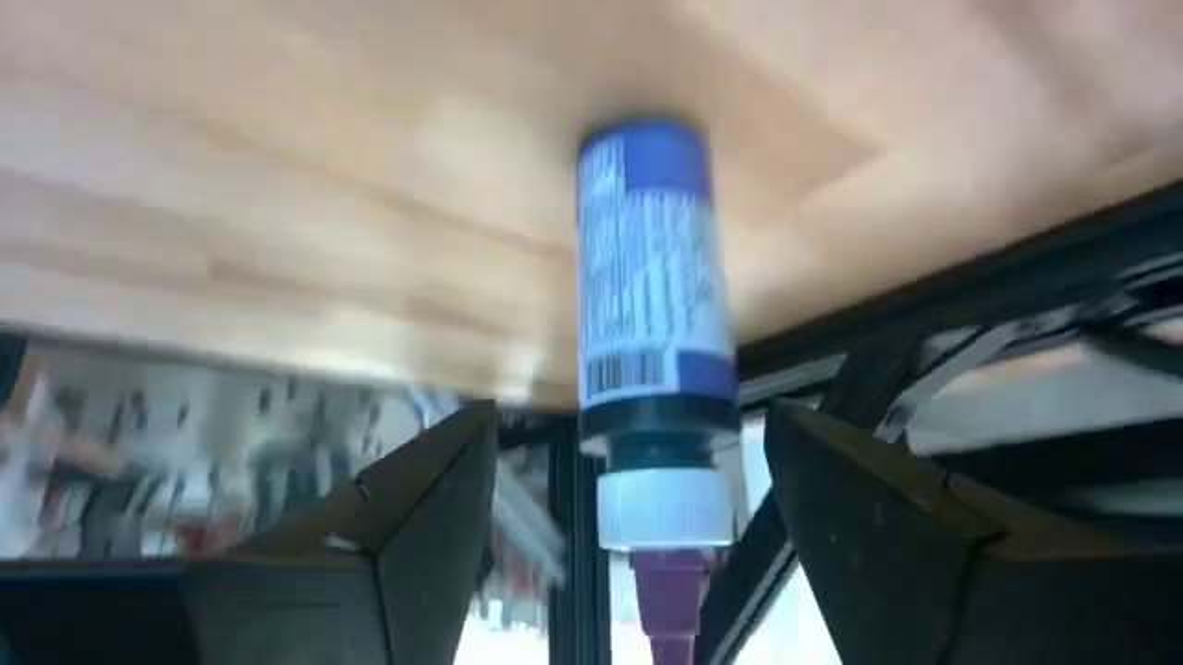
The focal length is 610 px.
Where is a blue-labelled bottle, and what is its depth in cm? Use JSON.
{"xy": [646, 261], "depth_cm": 13.4}
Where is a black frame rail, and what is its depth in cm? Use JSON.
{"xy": [962, 314], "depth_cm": 21.7}
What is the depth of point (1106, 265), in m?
0.184
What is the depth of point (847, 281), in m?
0.230
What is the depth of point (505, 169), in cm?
16.0
